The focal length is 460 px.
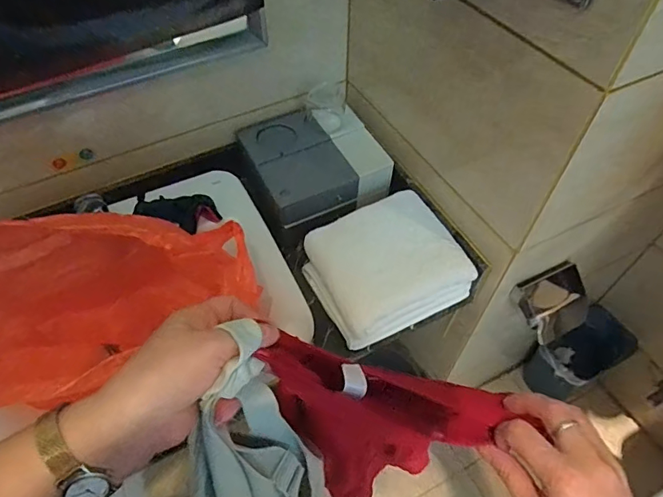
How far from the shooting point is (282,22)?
3.031 feet

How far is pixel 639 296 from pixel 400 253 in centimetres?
80.9

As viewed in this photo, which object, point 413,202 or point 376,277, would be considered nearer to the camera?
point 376,277

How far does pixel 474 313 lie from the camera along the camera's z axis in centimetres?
93.8

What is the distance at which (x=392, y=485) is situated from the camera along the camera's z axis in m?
1.288

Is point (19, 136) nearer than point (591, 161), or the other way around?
point (591, 161)

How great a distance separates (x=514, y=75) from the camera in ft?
2.046

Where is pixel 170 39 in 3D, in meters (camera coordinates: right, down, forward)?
(-0.291, -0.376, 0.815)

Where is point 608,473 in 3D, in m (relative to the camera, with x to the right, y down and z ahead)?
(0.181, 0.147, 0.306)

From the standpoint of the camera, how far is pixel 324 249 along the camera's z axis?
853 mm

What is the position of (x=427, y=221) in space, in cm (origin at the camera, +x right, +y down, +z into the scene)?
(18.1, -5.1, 87.6)

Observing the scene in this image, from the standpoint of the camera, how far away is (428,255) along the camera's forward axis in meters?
0.830

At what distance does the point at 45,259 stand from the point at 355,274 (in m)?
0.497

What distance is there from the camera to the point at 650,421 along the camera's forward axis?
137.7 cm

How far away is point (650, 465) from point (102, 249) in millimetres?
1578

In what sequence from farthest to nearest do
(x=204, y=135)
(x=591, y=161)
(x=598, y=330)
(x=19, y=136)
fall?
(x=598, y=330), (x=204, y=135), (x=19, y=136), (x=591, y=161)

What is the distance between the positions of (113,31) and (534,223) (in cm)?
74.4

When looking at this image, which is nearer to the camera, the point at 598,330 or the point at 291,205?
the point at 291,205

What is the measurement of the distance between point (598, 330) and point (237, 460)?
1.342 meters

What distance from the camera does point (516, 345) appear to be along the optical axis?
135.6cm

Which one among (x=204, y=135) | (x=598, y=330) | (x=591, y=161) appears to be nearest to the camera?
(x=591, y=161)

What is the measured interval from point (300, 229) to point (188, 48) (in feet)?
1.311

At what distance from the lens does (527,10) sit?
1.823 feet
